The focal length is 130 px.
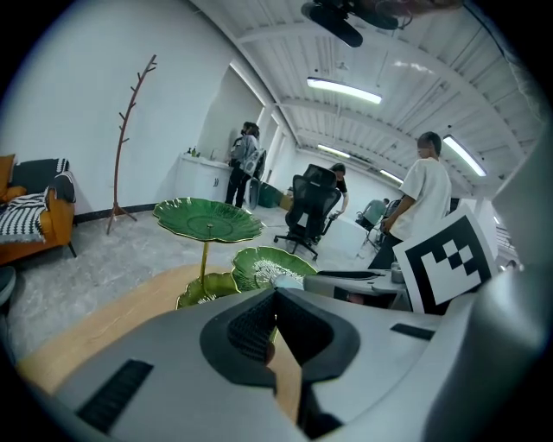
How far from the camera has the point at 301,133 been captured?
13.393 ft

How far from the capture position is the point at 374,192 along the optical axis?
4079 mm

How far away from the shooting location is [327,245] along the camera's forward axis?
251.2cm

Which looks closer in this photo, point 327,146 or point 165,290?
point 165,290

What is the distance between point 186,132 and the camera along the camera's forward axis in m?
1.384

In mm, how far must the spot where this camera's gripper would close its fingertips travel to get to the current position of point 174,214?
175

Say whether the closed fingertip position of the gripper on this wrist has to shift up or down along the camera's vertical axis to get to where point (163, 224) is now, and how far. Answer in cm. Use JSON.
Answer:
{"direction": "up", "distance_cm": 5.1}

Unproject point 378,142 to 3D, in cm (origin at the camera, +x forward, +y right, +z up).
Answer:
(281.2, 291.2, 228.9)

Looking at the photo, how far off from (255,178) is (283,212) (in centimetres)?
222.5

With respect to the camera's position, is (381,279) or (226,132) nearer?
(381,279)

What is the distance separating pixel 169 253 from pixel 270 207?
3.056 m

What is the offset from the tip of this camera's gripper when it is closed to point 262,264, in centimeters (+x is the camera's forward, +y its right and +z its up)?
(16.6, -3.7, -3.8)

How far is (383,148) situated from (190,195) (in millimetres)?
4875

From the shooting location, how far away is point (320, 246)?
2.318m

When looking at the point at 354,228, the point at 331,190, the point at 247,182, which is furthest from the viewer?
the point at 354,228

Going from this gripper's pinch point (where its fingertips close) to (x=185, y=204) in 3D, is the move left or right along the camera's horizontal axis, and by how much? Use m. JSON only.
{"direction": "left", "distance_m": 0.165}

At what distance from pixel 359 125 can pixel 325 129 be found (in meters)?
1.214

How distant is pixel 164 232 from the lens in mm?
1143

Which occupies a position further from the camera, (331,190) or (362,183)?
(362,183)

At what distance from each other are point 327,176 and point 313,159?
411.6 cm

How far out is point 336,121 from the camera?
109.36 inches

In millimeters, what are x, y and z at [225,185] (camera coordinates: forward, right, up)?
(1942, -782, 597)

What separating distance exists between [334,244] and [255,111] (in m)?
3.416

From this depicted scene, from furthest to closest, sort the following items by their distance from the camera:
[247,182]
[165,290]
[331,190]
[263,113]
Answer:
[263,113] → [247,182] → [331,190] → [165,290]

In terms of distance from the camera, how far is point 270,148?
12.584 ft

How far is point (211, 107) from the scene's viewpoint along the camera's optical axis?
149.9 centimetres

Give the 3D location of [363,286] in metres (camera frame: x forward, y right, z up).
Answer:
(0.098, 0.079, -0.057)
